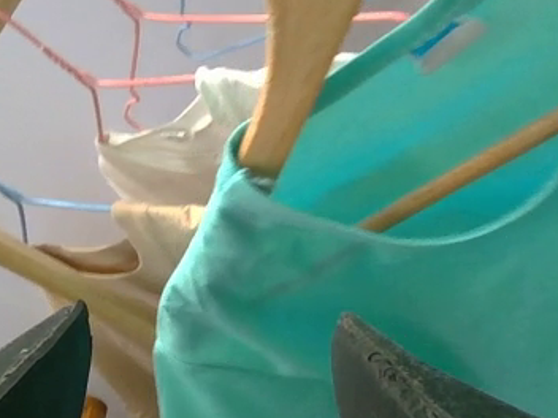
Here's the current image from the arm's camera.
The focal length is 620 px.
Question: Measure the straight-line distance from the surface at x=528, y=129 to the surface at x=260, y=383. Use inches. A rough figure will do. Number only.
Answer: 7

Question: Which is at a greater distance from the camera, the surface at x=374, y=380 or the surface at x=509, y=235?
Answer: surface at x=509, y=235

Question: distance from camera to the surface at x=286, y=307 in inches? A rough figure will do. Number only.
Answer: 11

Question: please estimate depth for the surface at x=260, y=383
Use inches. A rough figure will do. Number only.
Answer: 12

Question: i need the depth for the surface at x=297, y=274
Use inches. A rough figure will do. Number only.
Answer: 11

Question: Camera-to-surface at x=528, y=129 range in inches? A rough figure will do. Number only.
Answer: 10

